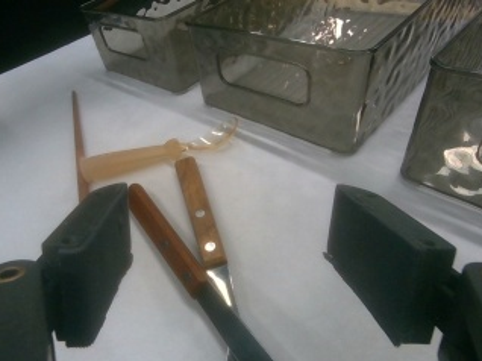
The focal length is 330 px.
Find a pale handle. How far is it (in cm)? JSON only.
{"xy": [105, 166], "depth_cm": 25.9}
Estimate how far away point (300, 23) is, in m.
0.392
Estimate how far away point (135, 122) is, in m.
0.318
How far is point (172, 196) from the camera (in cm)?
23.7
